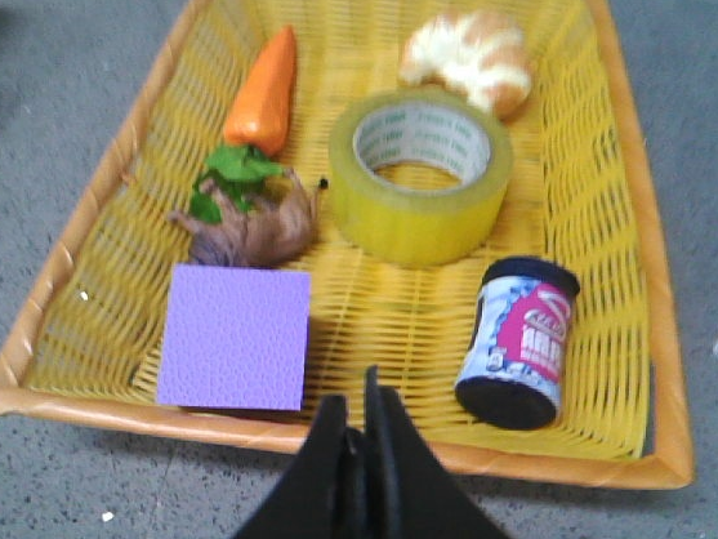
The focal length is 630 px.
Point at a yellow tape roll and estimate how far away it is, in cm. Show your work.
Pixel: (402, 225)
Opposite edges: (331, 180), (507, 174)
Span in the image = sqrt((507 - 331)^2 + (180 - 174)^2) = 176 px
Real span: about 10.1 cm
Distance from the camera = focal length * real span / span in the image = 630 * 10.1 / 176 = 36.2 cm
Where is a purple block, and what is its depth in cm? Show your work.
Pixel: (233, 350)
Opposite edges: (164, 334), (306, 343)
Span in the image = sqrt((306 - 164)^2 + (343 - 334)^2) = 142 px
Real span: about 5.9 cm
Distance from the camera = focal length * real span / span in the image = 630 * 5.9 / 142 = 26.2 cm
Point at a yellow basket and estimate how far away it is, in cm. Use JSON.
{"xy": [79, 356], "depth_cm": 29.8}
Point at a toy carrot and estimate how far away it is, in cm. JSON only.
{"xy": [257, 121], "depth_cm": 40.4}
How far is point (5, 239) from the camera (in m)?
0.398
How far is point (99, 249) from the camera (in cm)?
32.6
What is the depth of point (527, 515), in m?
0.297
